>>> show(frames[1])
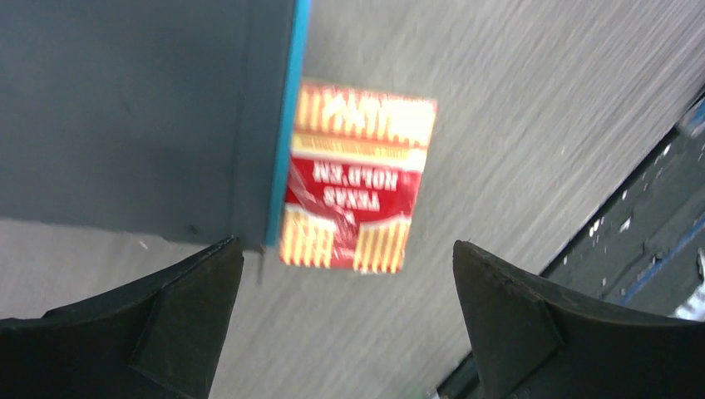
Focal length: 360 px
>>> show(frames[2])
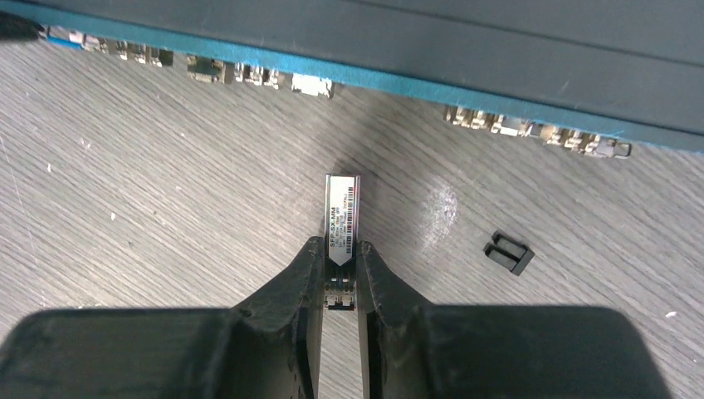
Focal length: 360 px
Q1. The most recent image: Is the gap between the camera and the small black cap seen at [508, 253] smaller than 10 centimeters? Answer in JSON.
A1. {"result": false}

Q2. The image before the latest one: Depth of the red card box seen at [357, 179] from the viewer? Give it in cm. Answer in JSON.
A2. {"result_cm": 17.3}

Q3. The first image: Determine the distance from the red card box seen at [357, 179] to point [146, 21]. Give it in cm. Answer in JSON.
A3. {"result_cm": 10.2}

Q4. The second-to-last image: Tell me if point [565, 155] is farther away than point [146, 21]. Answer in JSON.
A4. {"result": true}

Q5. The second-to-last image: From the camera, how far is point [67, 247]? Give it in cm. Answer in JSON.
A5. {"result_cm": 19.1}

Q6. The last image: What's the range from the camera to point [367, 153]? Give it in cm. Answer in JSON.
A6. {"result_cm": 14.6}

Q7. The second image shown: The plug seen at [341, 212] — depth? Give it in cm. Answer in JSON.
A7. {"result_cm": 13.6}

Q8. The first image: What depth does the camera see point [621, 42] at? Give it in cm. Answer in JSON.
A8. {"result_cm": 18.3}

